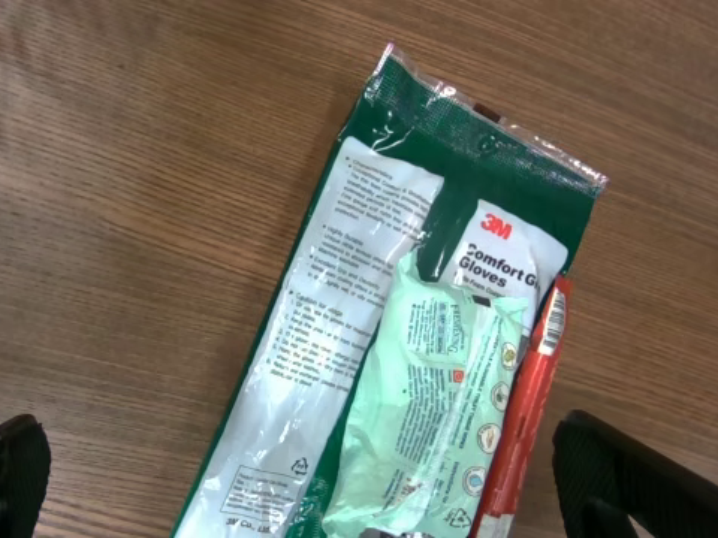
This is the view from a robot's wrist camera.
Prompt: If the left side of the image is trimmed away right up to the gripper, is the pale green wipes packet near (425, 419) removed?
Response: No

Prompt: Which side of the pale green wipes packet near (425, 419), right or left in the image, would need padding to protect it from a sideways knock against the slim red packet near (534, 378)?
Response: Right

